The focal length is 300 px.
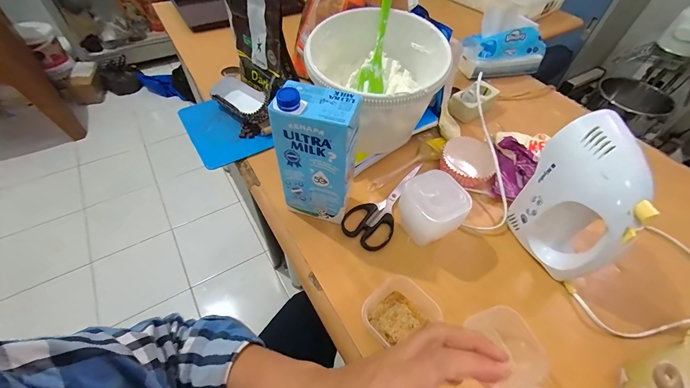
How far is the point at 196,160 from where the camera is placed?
4.729 ft

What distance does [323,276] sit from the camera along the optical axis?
41.4 cm

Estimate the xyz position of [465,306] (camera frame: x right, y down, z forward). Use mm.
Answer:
(164, 152, 401)

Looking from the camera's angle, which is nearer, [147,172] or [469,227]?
[469,227]

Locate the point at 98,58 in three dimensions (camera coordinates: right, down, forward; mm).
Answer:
(-1438, -789, 1728)

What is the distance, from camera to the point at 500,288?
41.2 centimetres

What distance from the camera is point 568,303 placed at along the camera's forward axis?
40.6 centimetres

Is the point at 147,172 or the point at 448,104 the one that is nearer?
the point at 448,104

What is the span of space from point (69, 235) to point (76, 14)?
124.8 cm

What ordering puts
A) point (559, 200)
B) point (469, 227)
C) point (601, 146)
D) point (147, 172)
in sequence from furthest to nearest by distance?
1. point (147, 172)
2. point (469, 227)
3. point (559, 200)
4. point (601, 146)

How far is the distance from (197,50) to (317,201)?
745mm

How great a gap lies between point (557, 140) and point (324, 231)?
32.9cm

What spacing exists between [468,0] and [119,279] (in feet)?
5.54

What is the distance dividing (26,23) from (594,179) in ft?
7.79

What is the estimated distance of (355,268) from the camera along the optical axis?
0.43m

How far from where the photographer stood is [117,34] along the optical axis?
1883 mm

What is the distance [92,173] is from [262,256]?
0.96m

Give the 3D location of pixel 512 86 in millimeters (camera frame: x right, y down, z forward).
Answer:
(398, -255, 704)

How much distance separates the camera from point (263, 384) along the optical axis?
9.15 inches

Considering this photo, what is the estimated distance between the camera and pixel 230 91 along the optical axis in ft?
2.10

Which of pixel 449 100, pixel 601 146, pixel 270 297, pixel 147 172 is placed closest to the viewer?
pixel 601 146

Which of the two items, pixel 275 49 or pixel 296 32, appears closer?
pixel 275 49

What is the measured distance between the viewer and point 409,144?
0.57m
